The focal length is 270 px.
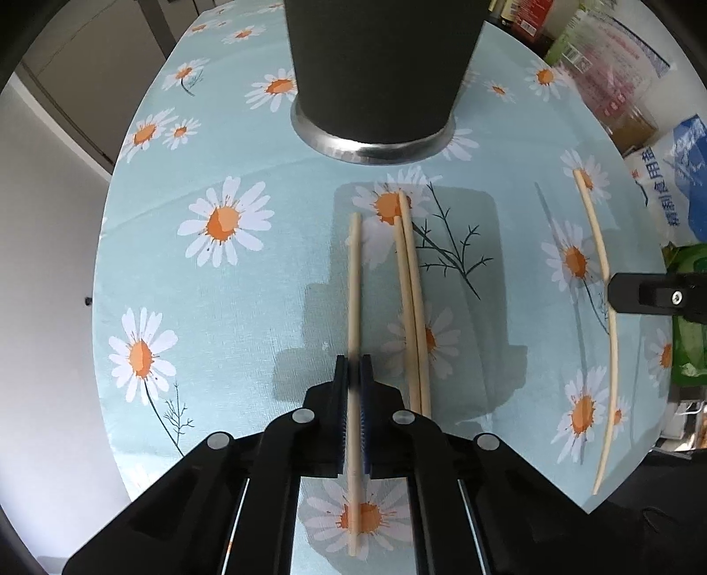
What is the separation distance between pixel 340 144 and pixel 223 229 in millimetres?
87

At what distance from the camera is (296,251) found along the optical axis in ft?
0.46

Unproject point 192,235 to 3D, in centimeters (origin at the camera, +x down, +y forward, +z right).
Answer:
(-3.7, 14.2, -9.9)

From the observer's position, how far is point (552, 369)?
5.08 inches

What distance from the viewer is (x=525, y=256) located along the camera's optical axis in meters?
0.14

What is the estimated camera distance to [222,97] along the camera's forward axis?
170 mm

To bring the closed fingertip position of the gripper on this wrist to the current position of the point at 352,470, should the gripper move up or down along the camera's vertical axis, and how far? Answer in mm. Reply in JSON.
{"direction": "down", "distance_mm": 53}

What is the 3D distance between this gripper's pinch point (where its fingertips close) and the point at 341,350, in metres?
0.01

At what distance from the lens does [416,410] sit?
0.12 metres

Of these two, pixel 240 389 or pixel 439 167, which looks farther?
pixel 439 167

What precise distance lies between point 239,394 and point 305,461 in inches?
2.92

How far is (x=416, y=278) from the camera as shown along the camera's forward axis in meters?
0.14

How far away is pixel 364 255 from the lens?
0.462 ft

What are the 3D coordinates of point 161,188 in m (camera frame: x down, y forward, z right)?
(-0.078, 0.149, -0.140)

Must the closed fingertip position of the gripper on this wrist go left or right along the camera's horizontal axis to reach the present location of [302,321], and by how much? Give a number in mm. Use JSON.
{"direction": "left", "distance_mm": 26}

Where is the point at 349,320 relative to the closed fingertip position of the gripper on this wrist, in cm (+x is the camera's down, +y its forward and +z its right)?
(-2.3, 0.3, -0.3)

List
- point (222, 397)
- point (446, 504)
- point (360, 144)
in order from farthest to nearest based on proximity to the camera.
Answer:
point (360, 144) > point (222, 397) > point (446, 504)

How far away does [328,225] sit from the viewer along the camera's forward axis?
0.472 feet

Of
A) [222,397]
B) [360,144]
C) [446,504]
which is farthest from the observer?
[360,144]

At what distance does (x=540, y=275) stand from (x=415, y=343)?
9.3cm

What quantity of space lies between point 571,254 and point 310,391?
18.5cm

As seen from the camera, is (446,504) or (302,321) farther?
(302,321)

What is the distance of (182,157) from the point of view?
15.5cm

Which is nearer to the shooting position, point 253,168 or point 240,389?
point 240,389

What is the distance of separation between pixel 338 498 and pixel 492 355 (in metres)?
0.11

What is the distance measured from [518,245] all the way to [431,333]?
0.263 ft

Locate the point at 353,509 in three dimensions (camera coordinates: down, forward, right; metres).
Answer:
(0.113, 0.113, -0.001)
